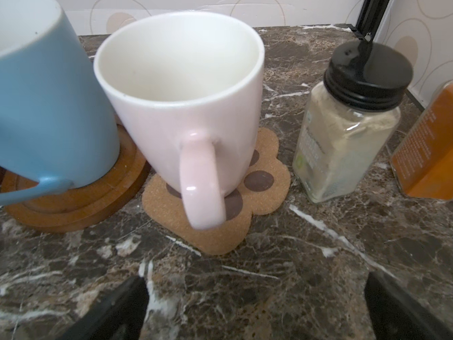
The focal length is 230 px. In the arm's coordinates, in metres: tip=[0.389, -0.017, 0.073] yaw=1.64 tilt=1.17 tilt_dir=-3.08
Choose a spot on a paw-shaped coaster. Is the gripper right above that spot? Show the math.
Paw-shaped coaster: pixel (258, 196)
Going straight down, the gripper lands at: (252, 312)
Error right in the picture ≈ 0.004 m
Error up in the picture ≈ 0.073 m
Picture right, in the arm's axes = (cos(yaw), sin(yaw)) = (cos(1.64), sin(1.64)) = (-0.069, 0.998)
Picture up, in the arm's axes = (-sin(yaw), cos(yaw)) = (-0.998, -0.069)
Move = error right × picture right + error up × picture up = 0.004 × (-0.069, 0.998) + 0.073 × (-0.998, -0.069) = (-0.073, -0.001) m
Target = tip + move = (0.389, -0.017) + (-0.073, -0.001) = (0.316, -0.018) m
Length of the move = √((-0.073)² + (-0.001)²) = 0.073 m
Lined up (within 0.02 m)? 0.073 ≥ 0.02, so no
